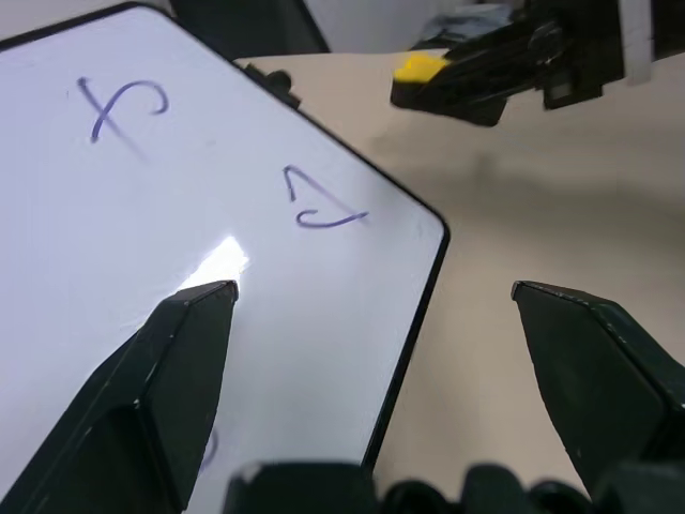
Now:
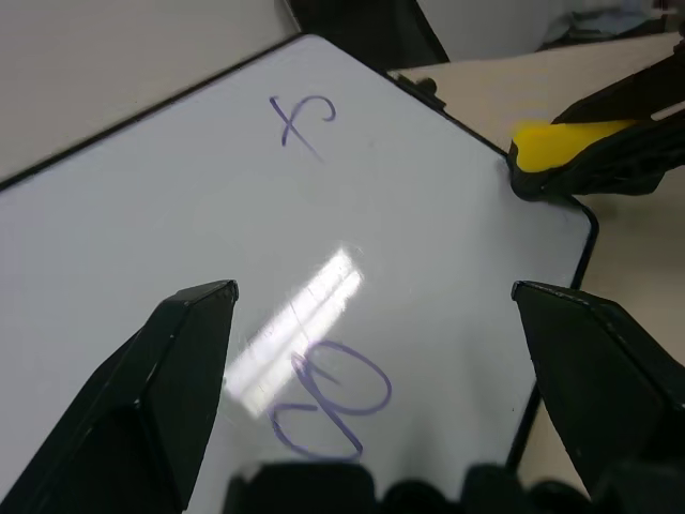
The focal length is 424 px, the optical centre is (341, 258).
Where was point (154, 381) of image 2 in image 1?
on the gripper
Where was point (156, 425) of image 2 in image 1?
on the gripper
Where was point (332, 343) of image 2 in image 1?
hidden
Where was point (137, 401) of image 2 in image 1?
on the gripper
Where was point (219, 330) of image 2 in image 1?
on the gripper
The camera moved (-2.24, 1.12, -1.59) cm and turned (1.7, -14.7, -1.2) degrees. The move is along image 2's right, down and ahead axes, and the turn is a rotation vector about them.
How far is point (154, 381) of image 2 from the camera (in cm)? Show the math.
Same point in image 1: it moves with the camera, so can't triangulate
Estimated depth ≈ 6.1 cm
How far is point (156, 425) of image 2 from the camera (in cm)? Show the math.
Same point in image 1: it moves with the camera, so can't triangulate
Estimated depth ≈ 6.1 cm
